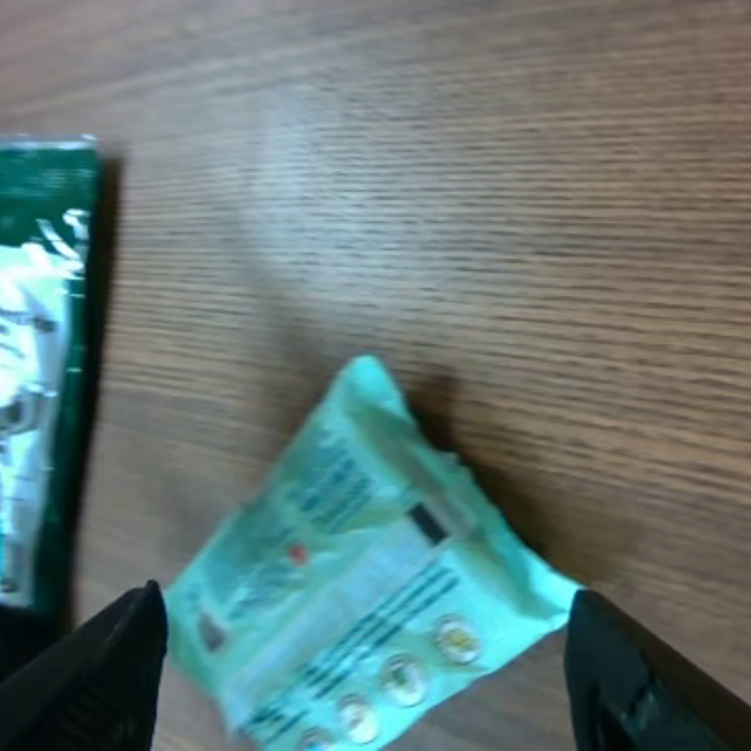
The green packet at (364,591) has a depth from the camera of 16.6 centimeters.
